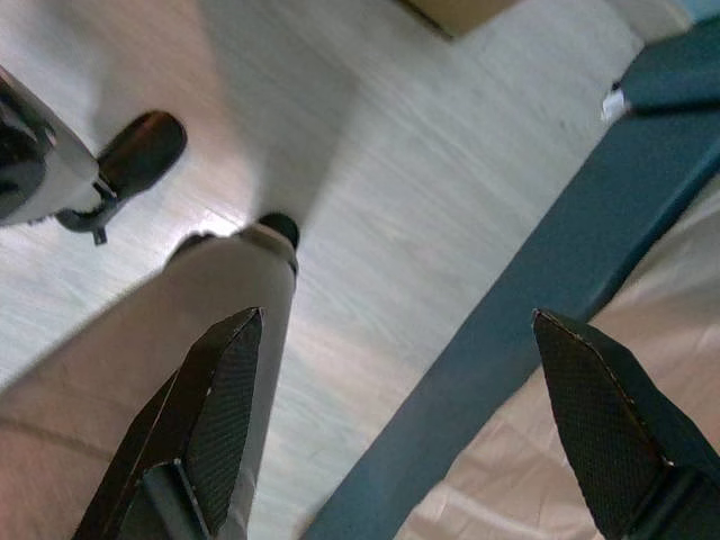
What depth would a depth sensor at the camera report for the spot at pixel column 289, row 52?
Approximately 0.558 m
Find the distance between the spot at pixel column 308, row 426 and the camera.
Approximately 0.661 m
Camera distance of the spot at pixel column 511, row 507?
Approximately 0.420 m
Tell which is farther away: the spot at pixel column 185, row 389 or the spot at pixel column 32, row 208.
The spot at pixel column 32, row 208
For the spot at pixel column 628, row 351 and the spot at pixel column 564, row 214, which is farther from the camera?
The spot at pixel column 564, row 214
